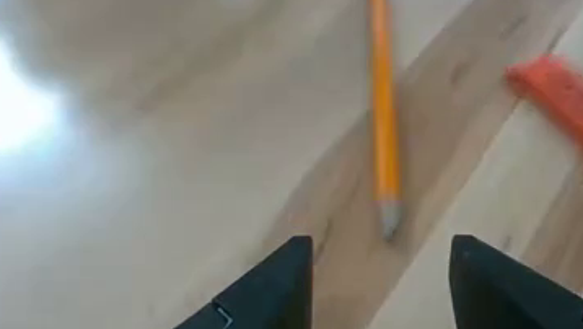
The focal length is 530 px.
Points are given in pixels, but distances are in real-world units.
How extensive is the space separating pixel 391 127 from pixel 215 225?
0.225 ft

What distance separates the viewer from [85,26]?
23.7 cm

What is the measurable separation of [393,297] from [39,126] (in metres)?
0.138

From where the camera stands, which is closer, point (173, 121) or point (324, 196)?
point (324, 196)

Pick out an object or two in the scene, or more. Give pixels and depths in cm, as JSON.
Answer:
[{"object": "pencil", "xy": [381, 70], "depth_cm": 20.3}]

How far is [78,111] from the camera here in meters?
0.201

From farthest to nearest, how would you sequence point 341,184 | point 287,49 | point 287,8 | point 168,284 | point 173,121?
point 287,8, point 287,49, point 173,121, point 341,184, point 168,284

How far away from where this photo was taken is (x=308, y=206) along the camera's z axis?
0.548ft

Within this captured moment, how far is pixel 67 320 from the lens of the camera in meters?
0.146

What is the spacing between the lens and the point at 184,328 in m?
0.069

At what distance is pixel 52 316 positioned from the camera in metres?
0.147

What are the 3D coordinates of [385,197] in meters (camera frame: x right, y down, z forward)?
(0.030, 0.011, 0.164)

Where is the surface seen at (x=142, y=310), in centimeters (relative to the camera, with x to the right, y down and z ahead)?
(-4.0, 4.0, 14.7)

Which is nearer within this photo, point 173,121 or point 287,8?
point 173,121

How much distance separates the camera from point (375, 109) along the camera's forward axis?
0.190 m

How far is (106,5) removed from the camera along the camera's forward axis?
247 mm

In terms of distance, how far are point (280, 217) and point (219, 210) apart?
2.0 centimetres

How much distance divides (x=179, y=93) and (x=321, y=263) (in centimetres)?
9.1
